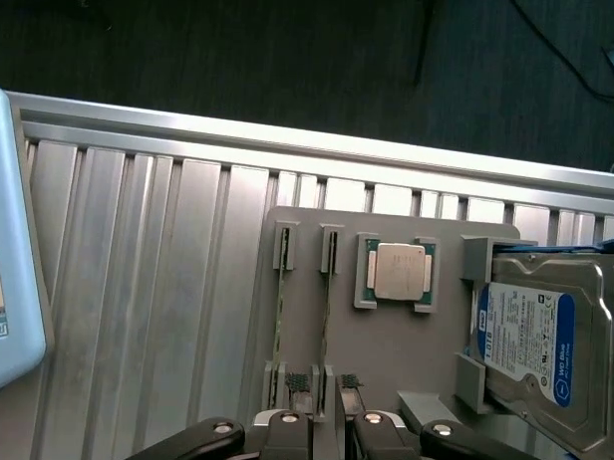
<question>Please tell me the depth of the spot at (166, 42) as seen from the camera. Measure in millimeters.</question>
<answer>1184 mm</answer>
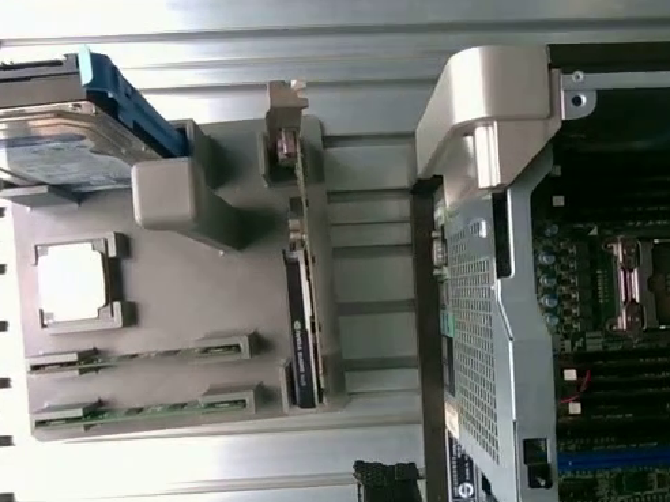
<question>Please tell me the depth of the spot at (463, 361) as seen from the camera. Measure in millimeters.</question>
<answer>296 mm</answer>
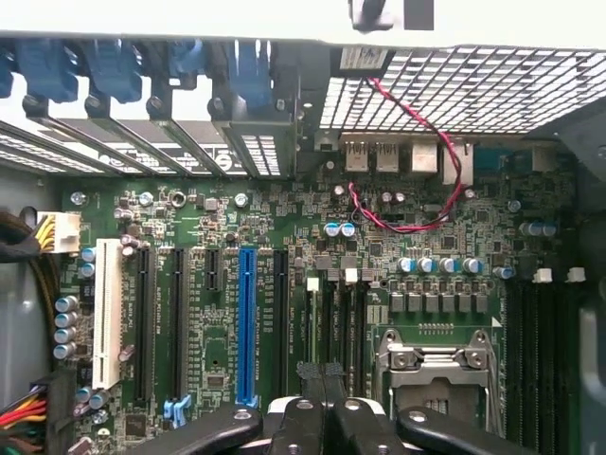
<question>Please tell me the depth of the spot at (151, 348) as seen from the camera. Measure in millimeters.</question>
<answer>226 mm</answer>
